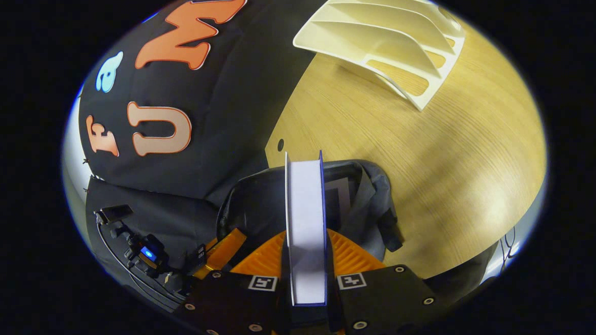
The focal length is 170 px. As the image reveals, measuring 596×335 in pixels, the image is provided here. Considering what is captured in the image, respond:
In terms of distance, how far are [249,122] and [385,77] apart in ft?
2.002

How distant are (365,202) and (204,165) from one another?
30.25 inches

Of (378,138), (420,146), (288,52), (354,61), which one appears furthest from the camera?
(288,52)

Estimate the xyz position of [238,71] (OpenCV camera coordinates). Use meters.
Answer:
(-0.211, -0.382, 0.451)

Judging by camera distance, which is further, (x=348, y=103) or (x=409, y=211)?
(x=348, y=103)

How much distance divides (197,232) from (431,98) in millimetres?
1076

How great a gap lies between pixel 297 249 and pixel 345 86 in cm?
42.1

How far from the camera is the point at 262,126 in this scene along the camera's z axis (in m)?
0.704

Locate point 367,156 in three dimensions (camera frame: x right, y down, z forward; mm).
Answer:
(138, -25, 303)

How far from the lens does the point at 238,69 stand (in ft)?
1.461

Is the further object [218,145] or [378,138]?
[218,145]

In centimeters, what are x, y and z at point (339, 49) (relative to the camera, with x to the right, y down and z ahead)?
(8.6, -28.2, 24.9)

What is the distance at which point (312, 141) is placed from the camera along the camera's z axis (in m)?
0.473

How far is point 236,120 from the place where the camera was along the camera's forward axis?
2.042 feet

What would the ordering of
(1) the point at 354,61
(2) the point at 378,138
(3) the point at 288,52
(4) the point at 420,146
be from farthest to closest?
(3) the point at 288,52 > (2) the point at 378,138 > (4) the point at 420,146 > (1) the point at 354,61

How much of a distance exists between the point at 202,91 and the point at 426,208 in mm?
713

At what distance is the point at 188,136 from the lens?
0.571 meters

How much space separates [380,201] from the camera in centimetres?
24.5

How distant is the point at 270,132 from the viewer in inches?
29.57

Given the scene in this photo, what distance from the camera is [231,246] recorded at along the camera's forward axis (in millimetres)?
181

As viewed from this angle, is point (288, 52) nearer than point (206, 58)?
No

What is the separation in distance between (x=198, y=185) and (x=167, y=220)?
1.020 feet

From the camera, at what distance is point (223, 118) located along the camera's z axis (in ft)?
1.927
